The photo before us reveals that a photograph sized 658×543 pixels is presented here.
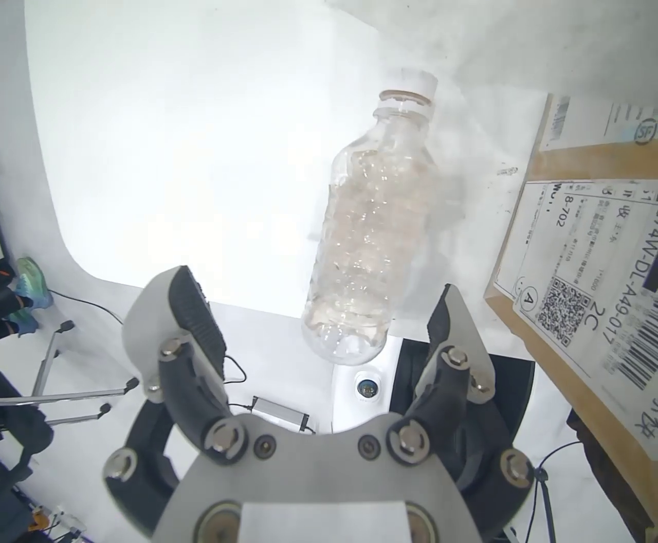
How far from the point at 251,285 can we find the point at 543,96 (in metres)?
0.264

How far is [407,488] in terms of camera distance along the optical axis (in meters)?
0.050

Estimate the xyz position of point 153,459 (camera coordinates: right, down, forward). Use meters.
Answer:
(-0.048, 0.053, 0.065)

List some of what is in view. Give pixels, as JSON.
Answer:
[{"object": "clear plastic bottle", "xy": [368, 241]}]

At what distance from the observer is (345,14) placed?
148 mm

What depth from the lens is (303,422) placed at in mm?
1149

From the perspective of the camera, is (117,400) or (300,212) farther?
(117,400)

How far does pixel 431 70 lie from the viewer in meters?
0.151

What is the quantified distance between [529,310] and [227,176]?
236 millimetres

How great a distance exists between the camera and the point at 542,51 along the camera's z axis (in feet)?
0.437

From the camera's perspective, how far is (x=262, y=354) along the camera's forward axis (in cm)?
109.1

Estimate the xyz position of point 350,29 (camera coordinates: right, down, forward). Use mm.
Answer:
(19, -159, 151)

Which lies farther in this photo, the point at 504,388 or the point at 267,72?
the point at 504,388

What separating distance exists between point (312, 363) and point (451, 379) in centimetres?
104.7

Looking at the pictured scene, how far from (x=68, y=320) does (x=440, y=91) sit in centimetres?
186.8

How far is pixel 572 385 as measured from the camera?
0.100 metres

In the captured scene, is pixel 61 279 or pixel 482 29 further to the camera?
pixel 61 279

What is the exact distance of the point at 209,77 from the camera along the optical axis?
178mm
